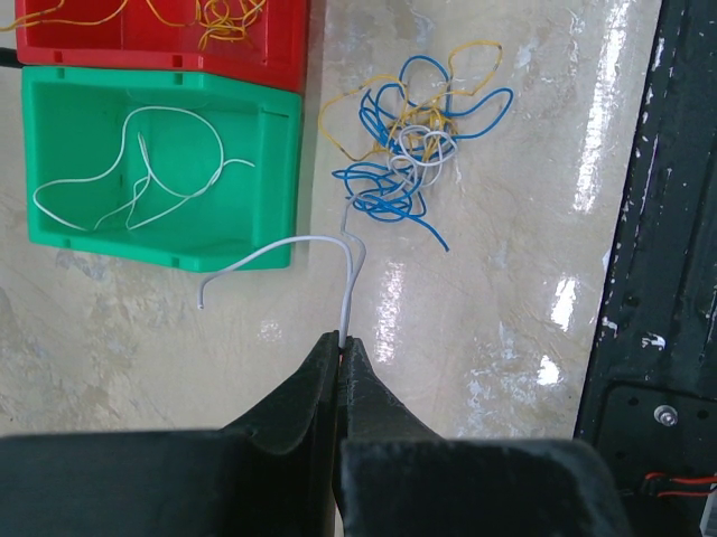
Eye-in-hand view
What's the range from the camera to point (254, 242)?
That's 0.300 m.
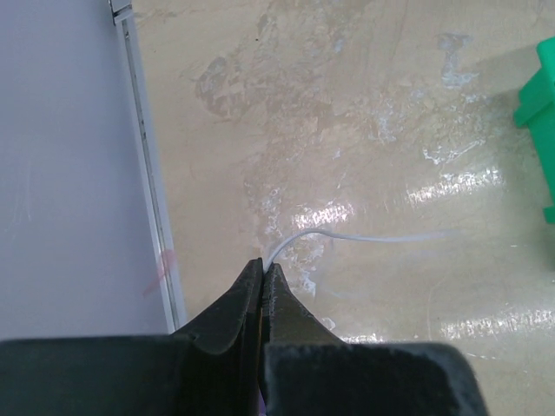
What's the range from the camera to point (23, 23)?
That's 0.377 m.
